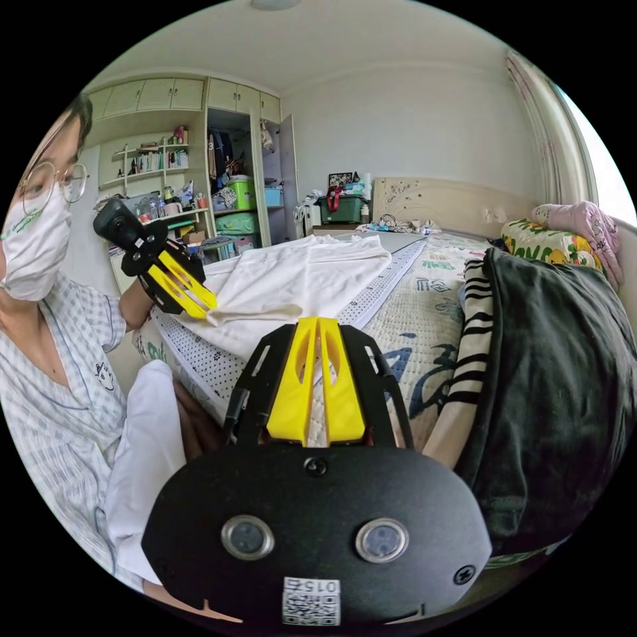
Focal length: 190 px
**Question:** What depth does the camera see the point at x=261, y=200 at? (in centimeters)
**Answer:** 220.2 centimeters

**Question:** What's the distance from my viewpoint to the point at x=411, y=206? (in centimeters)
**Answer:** 180.3 centimeters

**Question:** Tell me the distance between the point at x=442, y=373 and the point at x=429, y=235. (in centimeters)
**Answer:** 159.9 centimeters

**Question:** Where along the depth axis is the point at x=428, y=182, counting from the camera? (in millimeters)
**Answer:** 1584 millimeters

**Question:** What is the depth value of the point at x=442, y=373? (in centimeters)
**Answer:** 14.9 centimeters

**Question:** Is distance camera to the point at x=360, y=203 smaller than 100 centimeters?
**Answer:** No

